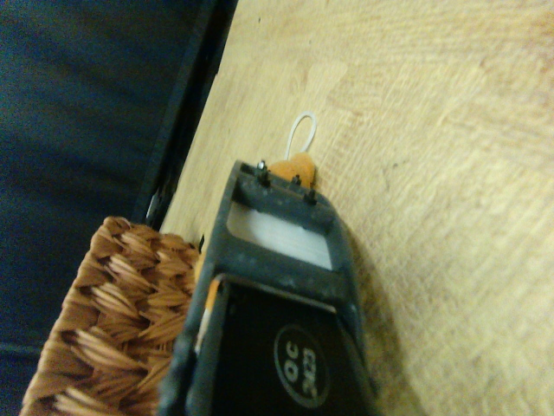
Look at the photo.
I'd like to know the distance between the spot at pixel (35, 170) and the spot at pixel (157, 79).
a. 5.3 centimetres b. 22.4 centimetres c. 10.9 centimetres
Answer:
b
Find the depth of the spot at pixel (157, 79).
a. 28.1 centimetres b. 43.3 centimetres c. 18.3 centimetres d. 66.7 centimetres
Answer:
b
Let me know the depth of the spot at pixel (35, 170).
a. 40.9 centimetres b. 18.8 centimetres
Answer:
a
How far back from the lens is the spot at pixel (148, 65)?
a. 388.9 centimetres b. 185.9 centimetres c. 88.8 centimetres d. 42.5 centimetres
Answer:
d
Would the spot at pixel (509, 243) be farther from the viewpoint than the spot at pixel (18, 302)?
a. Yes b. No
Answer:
b
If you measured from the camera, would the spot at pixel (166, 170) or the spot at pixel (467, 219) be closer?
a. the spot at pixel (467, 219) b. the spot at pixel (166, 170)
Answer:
a
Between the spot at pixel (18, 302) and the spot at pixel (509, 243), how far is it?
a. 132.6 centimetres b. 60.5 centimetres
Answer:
b
